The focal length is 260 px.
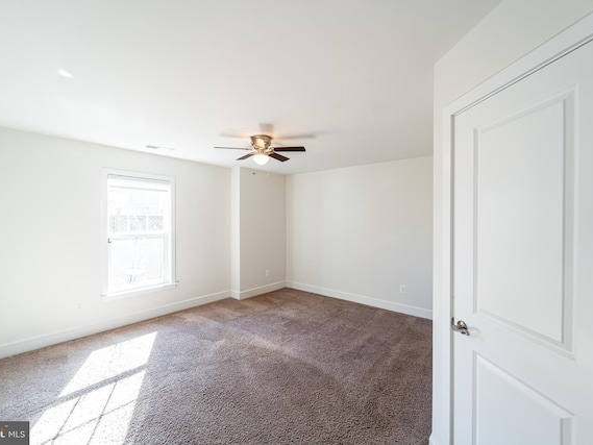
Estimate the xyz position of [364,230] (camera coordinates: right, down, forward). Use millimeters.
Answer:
(1241, 153, 4781)

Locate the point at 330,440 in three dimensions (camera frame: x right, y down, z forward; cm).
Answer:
(24, 151, 179)

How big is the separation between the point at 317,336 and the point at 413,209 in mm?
2488

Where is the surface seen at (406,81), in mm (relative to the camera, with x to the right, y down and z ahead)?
(800, -1023, 1894)

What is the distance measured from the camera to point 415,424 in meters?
1.94

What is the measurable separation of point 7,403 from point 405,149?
4937 mm

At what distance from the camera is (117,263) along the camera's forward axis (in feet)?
12.0

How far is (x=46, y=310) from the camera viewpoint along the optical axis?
3.02 metres

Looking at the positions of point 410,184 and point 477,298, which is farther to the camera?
point 410,184

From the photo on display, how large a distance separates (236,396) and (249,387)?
16 cm

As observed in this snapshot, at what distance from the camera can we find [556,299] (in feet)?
3.24

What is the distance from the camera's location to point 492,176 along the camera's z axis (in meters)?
1.26

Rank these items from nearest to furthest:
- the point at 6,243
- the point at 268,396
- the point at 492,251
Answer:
the point at 492,251
the point at 268,396
the point at 6,243

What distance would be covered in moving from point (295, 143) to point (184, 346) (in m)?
2.88

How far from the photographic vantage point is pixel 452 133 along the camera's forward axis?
1.52m

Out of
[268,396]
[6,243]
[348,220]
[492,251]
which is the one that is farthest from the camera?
[348,220]

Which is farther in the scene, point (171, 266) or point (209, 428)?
point (171, 266)

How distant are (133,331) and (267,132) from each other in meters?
3.18

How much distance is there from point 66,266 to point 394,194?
15.8 ft

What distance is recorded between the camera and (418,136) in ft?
10.2

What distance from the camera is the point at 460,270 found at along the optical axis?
1.47 meters

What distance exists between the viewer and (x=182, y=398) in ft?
7.15

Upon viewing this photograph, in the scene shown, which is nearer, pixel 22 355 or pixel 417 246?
pixel 22 355
